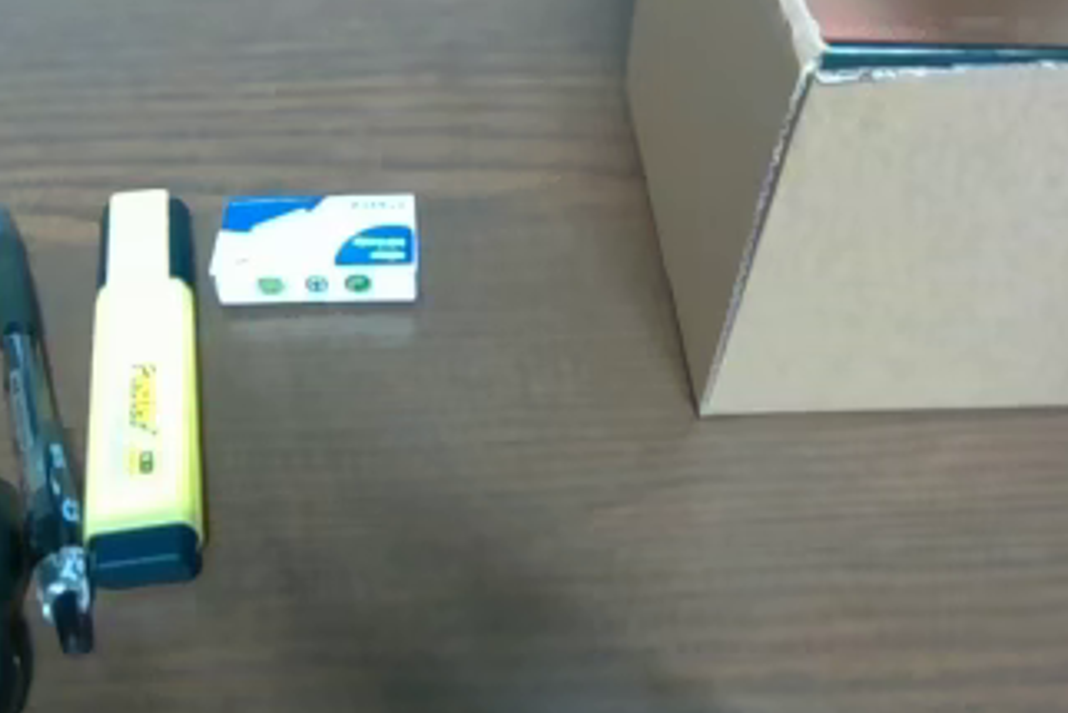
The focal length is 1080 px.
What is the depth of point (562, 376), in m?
0.270
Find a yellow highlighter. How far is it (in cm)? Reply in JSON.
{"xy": [140, 406], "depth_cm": 24.9}
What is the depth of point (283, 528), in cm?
24.5
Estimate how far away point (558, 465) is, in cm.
25.3
